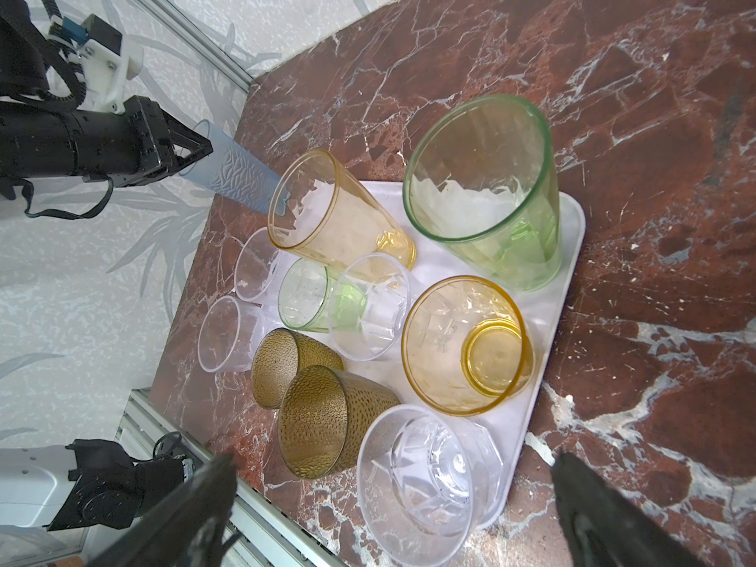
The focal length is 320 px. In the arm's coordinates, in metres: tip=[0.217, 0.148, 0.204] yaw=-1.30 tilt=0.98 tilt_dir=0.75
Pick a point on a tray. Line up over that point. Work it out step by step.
Tray: pixel (539, 304)
Spot straight below the gripper: (538, 438)
Error right in the image ≈ 0.017 m
Error up in the image ≈ 0.097 m
Image right, in the arm's axes = (cos(yaw), sin(yaw)) = (cos(-1.30), sin(-1.30)) = (0.267, -0.964)
Image up, in the arm's axes = (-sin(yaw), cos(yaw)) = (0.964, 0.267)
Move = error right × image right + error up × image up = 0.017 × (0.267, -0.964) + 0.097 × (0.964, 0.267) = (0.098, 0.010) m
Goal = tip + move = (0.217, 0.148) + (0.098, 0.010) = (0.315, 0.158) m
Distance to move = √(0.098² + 0.010²) = 0.099 m
Lined up already (within 0.02 m)? 0.099 ≥ 0.02, so no
